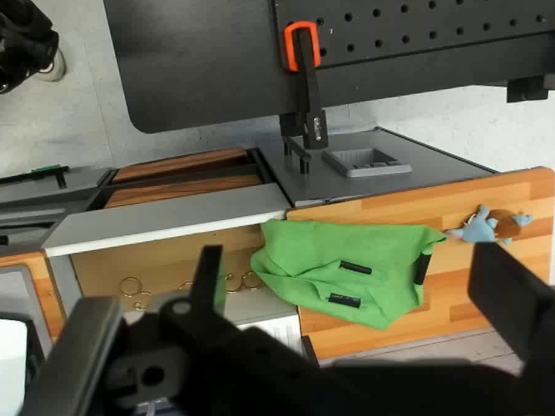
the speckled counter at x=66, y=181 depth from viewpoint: not in the image
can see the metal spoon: NO
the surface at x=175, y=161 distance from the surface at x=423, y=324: 67.3 centimeters
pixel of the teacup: not in this picture
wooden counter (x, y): x=446, y=278
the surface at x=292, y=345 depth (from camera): 70.5 centimeters
